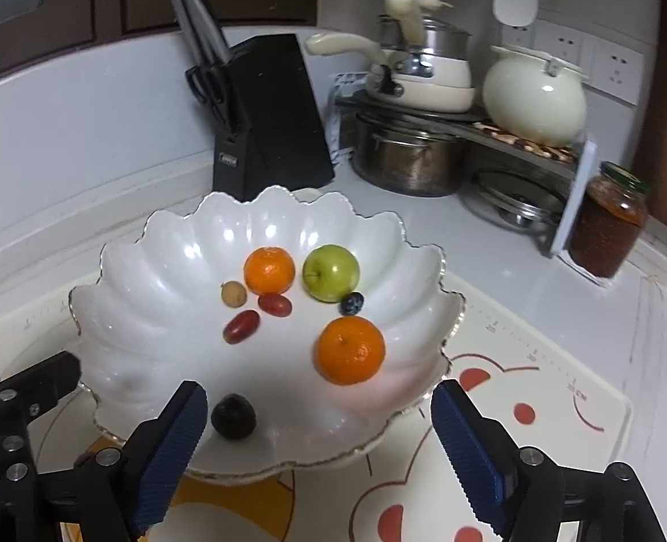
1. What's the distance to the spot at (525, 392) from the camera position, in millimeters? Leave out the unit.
247
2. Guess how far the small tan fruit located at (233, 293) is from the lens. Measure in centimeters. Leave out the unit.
29.5
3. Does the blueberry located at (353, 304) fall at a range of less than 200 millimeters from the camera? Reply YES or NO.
NO
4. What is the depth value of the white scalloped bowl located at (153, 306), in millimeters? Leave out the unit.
279
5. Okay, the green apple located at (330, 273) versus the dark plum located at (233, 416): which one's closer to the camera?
dark plum
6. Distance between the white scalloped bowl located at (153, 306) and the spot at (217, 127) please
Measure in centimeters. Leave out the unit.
26.2
